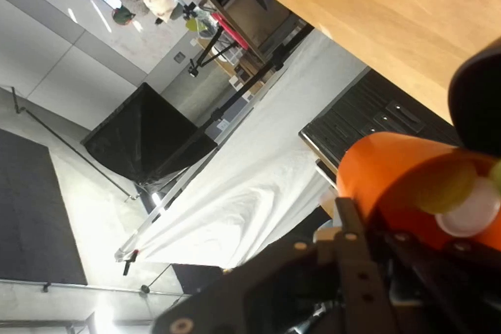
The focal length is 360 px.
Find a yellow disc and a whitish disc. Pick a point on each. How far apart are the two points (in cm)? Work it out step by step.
Yellow disc: at (446, 189), depth ≈ 15.9 cm
Whitish disc: at (471, 211), depth ≈ 16.0 cm
Offset in the image plane ≈ 1.5 cm
Depth offset = 16.0 - 15.9 = 0.1 cm
Straight-line distance = sqrt(offset in the image plane^2 + depth offset^2) = sqrt(1.5^2 + 0.1^2) = 1.5 cm
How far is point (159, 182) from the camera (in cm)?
150.9
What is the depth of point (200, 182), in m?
2.322
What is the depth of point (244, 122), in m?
2.231
